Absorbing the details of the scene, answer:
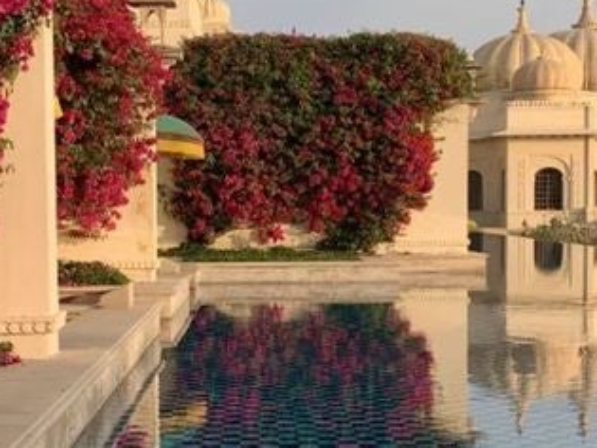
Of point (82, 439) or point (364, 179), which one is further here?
point (364, 179)

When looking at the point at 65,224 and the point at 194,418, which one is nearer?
the point at 194,418

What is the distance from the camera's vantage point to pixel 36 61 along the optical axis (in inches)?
260

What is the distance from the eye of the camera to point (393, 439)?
19.9ft

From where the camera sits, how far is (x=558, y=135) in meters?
35.5

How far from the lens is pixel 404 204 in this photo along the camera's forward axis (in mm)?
18692

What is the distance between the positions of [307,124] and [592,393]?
462 inches

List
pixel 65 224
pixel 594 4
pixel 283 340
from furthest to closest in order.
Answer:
pixel 594 4
pixel 65 224
pixel 283 340

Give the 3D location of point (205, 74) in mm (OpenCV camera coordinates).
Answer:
(-1427, -2280, 18765)

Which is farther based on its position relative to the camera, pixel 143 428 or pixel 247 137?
pixel 247 137

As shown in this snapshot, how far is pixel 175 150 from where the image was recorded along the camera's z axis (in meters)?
14.3

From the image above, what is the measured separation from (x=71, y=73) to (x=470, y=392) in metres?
5.69

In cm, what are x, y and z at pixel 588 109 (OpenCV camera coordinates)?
(835, -331, 3565)

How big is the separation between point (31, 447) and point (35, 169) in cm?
236

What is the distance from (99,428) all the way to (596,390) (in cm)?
310

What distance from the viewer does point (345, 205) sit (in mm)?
18604

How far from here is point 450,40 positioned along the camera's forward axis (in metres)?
19.3

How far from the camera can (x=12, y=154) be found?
657 cm

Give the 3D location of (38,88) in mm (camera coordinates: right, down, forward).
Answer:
(-1410, -735, 6621)

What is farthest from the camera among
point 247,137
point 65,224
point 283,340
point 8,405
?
point 247,137

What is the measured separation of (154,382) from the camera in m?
7.81

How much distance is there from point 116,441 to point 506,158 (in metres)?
30.7

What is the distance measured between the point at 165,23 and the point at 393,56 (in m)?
4.85
